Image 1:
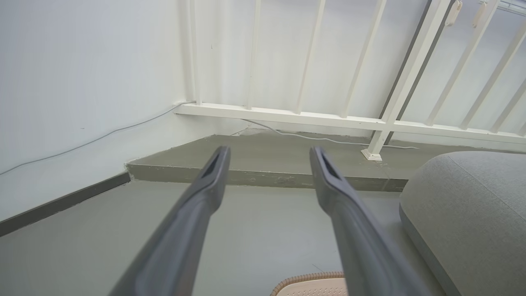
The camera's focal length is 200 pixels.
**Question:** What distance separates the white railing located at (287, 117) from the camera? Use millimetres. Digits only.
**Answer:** 782

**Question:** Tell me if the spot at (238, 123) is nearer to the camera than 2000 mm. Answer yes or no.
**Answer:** yes

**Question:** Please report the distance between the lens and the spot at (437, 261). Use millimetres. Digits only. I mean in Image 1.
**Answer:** 493

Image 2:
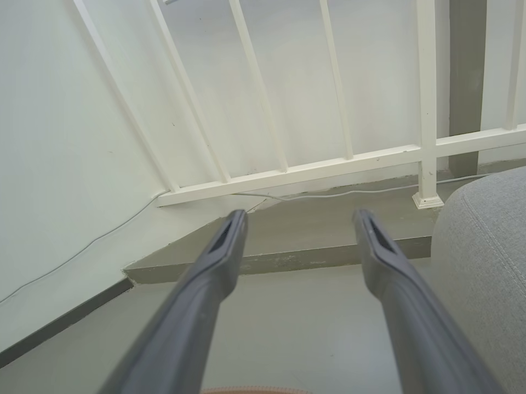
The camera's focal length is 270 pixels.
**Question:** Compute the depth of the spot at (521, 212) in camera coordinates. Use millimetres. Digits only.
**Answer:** 274

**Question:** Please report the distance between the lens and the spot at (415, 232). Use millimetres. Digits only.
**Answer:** 648

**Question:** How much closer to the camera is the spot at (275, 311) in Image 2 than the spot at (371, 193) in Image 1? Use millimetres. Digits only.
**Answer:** 127

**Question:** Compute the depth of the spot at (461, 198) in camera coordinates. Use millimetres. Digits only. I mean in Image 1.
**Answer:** 454

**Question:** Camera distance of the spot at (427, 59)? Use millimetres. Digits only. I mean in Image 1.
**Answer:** 870

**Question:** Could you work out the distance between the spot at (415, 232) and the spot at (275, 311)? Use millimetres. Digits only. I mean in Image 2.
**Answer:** 416

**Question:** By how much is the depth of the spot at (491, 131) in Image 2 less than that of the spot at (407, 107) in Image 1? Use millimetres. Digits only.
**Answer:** 393

